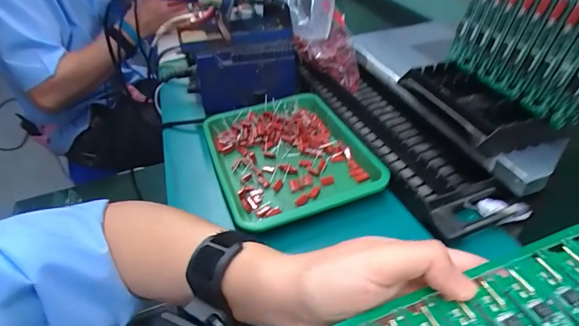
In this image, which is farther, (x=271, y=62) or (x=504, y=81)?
(x=271, y=62)

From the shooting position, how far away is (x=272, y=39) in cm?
51.6

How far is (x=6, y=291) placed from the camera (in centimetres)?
21.3

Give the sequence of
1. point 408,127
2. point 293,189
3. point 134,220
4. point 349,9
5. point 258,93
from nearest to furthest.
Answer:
point 134,220
point 293,189
point 408,127
point 258,93
point 349,9

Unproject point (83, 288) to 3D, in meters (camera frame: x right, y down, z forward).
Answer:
(-0.142, 0.086, 0.247)

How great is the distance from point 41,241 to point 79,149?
2.444ft

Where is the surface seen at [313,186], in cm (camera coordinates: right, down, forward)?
(2.7, 2.6, 39.2)

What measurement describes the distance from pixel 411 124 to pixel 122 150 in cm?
73.5

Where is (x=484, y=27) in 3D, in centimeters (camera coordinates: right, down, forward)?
(21.2, -14.8, 39.1)

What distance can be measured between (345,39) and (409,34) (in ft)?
0.43

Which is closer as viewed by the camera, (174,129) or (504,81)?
(504,81)

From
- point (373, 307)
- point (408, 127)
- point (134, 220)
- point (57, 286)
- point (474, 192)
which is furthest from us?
point (408, 127)

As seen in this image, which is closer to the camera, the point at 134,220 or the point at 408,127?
the point at 134,220

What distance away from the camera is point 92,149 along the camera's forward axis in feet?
2.96

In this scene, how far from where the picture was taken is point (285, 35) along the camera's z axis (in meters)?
0.51

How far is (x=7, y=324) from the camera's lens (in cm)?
20.9

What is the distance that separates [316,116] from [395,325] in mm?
345

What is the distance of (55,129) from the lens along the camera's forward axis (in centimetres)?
86.0

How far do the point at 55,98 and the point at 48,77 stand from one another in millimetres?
59

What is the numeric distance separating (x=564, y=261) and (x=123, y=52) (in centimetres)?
84.3

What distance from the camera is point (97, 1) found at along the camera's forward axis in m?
0.82

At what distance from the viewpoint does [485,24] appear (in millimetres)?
389

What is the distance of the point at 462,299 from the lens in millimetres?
166
